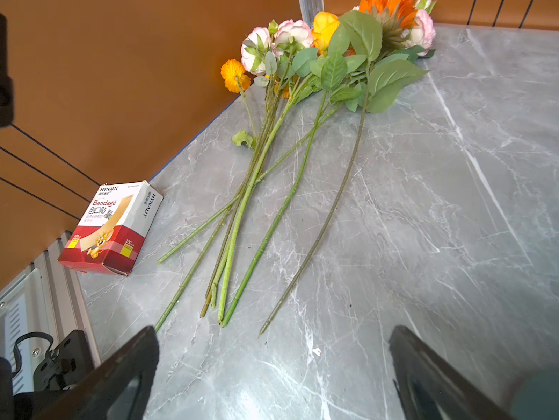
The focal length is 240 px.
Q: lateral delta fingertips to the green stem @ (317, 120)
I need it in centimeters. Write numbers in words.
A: Right by seven centimetres
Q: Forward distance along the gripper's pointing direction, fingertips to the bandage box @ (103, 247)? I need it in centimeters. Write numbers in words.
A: Twenty-one centimetres
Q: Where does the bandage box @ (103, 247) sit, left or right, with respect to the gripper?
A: Left
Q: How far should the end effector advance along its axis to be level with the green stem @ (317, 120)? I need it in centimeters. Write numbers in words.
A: Thirty-one centimetres
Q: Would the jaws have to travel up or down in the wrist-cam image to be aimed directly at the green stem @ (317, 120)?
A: Up
